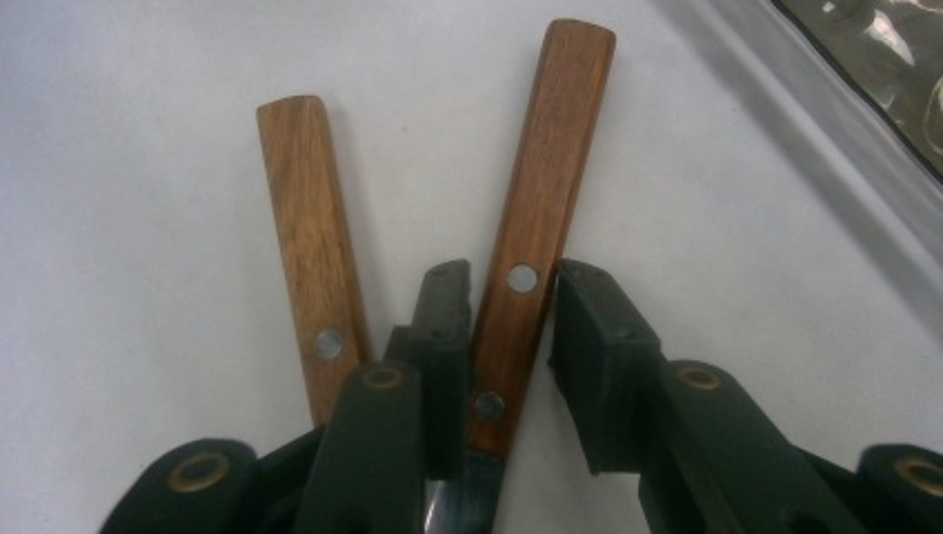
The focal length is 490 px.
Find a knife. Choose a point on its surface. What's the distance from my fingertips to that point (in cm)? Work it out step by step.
Where the fingertips would meet: at (509, 295), depth ≈ 11.2 cm
Knife: at (532, 223), depth ≈ 9.2 cm
Ahead = object depth - fingertip depth = 9.2 - 11.2 = -2.0 cm
Right of the fingertips ≈ 0.3 cm
Down from the fingertips ≈ -1.5 cm
Total distance = sqrt(ahead^2 + right^2 + down^2) = sqrt((-2.0)^2 + 0.3^2 + (-1.5)^2) = 2.5 cm
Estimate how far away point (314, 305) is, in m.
0.105
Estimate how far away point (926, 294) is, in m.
0.108
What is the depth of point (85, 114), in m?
0.129
